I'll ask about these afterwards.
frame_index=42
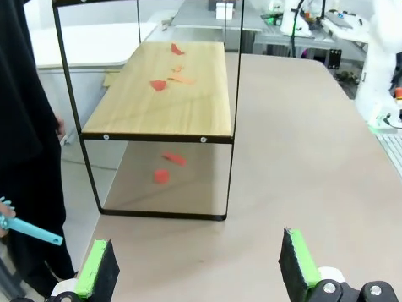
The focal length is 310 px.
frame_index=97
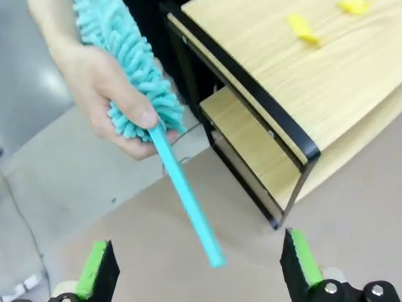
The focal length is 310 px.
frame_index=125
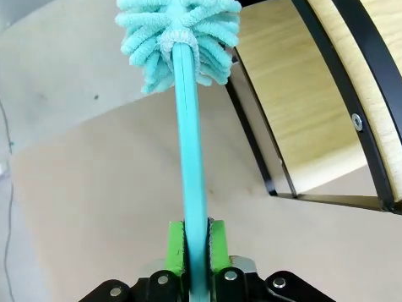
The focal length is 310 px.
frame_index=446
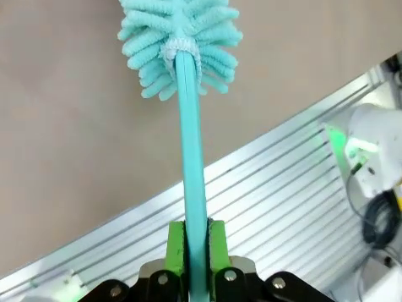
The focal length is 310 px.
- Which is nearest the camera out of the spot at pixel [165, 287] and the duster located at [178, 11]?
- It looks like the spot at pixel [165, 287] is nearer.
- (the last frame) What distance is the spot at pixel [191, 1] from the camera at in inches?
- Around 6.2in.
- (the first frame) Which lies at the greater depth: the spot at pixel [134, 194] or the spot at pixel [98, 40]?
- That's the spot at pixel [98, 40].
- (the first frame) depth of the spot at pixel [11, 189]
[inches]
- About 24.9in from the camera.
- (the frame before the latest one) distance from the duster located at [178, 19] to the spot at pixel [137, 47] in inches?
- Estimated: 1.0in.
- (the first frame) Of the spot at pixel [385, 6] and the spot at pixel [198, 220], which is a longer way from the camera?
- Farther: the spot at pixel [385, 6]
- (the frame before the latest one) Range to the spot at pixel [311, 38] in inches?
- About 11.6in.
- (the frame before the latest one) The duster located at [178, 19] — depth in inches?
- 5.5in, roughly.
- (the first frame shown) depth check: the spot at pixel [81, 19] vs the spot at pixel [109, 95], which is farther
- Looks like the spot at pixel [81, 19].
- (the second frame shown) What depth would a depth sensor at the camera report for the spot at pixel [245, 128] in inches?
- About 16.7in.
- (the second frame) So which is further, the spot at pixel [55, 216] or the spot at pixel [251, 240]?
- The spot at pixel [55, 216] is farther.
